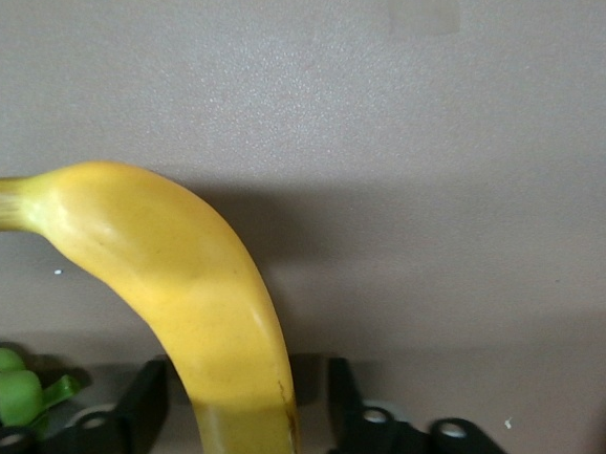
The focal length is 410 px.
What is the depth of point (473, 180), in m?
0.146
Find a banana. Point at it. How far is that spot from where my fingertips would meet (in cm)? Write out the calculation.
Where the fingertips would meet: at (248, 378), depth: about 16.4 cm
Banana: at (125, 222), depth: about 11.5 cm
Ahead = object depth - fingertip depth = 11.5 - 16.4 = -4.9 cm
Right of the fingertips: about -3.2 cm
Down from the fingertips: about -6.3 cm
Straight-line distance = sqrt(ahead^2 + right^2 + down^2) = sqrt((-4.9)^2 + (-3.2)^2 + (-6.3)^2) = 8.6 cm
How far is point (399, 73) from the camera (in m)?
0.139
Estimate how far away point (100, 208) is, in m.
0.116
